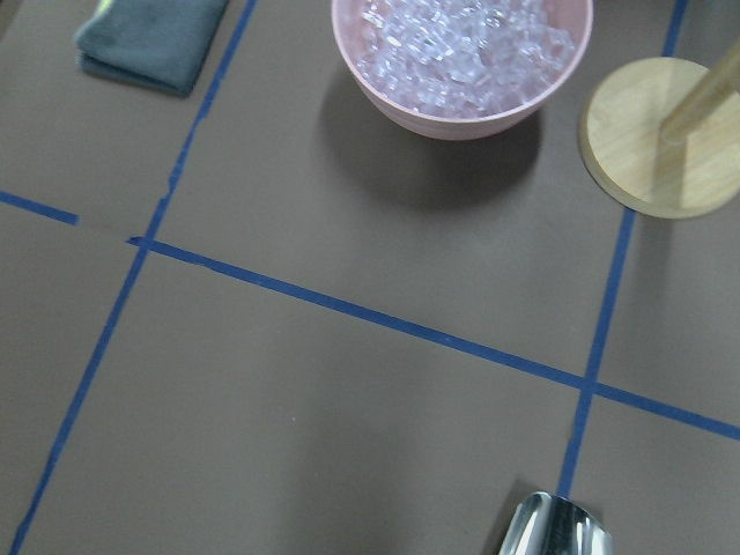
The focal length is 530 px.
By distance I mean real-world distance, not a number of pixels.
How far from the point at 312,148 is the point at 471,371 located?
0.247 metres

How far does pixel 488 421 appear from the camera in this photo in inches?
17.01

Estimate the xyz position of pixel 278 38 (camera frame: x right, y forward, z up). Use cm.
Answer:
(-9.2, 52.7, 23.4)

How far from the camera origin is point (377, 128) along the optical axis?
19.61 inches

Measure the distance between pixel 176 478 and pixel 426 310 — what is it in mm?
247

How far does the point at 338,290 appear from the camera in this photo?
464 mm

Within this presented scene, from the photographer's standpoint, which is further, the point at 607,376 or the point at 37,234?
the point at 37,234

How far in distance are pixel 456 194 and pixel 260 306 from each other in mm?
199

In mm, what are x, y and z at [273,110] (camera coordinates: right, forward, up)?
(-93, 509, 157)

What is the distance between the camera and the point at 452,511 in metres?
0.418

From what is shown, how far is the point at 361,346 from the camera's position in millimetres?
452

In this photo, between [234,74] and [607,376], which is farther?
[234,74]

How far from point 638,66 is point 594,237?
166 millimetres

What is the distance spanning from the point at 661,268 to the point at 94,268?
497 mm

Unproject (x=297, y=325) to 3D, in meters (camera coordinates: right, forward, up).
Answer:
(-0.063, 0.459, -0.043)

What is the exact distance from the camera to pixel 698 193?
45.4cm

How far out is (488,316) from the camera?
45.2 centimetres

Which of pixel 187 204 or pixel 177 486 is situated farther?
pixel 187 204

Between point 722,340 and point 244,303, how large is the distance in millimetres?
400

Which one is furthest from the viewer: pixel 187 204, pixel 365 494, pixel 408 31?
pixel 187 204

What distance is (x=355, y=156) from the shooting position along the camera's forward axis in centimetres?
49.3

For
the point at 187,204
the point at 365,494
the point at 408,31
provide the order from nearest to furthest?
the point at 365,494 < the point at 408,31 < the point at 187,204

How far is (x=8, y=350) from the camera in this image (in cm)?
46.8
